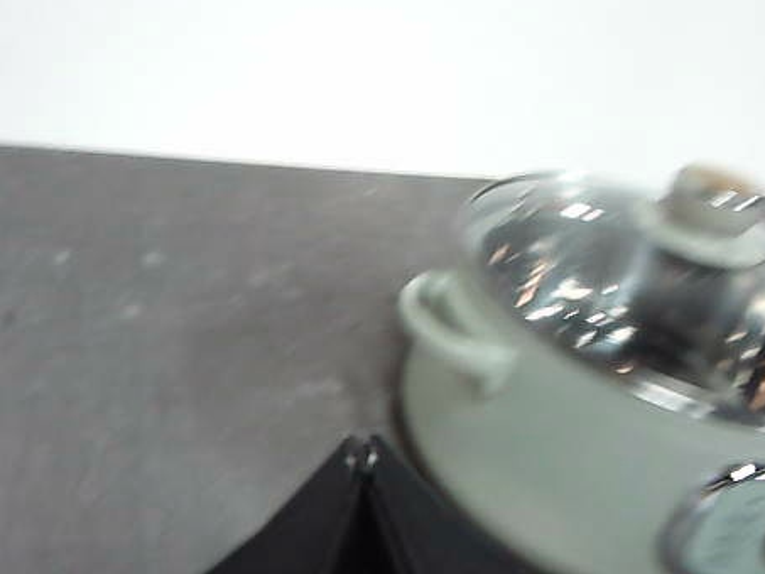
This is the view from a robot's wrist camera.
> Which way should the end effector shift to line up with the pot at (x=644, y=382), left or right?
right
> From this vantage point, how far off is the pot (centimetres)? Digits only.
32.5
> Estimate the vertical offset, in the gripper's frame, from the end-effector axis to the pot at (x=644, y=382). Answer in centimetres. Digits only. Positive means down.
7.2
